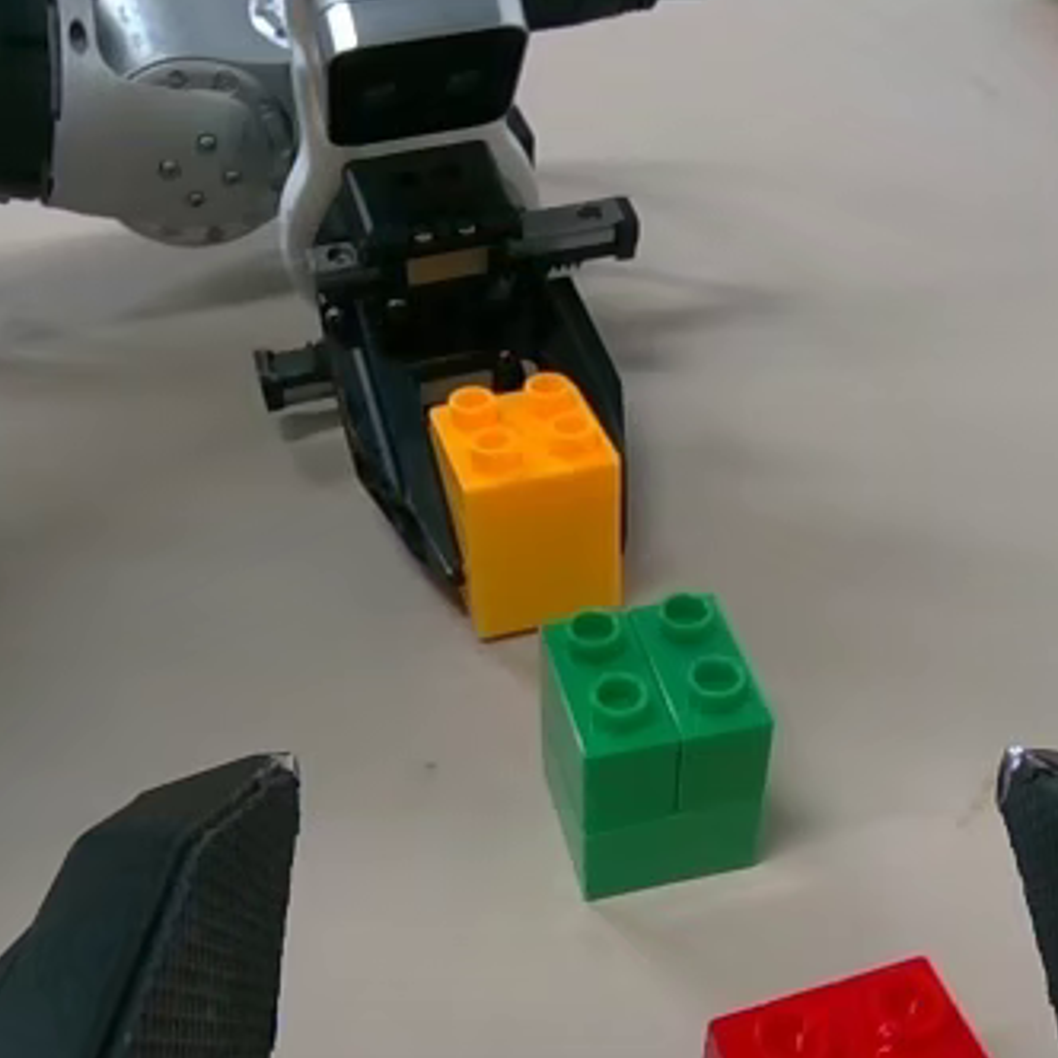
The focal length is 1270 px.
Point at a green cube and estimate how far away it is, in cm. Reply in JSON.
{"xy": [721, 712], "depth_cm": 19.3}
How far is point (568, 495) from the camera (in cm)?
23.8
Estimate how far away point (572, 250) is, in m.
0.29
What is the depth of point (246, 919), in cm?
8.7
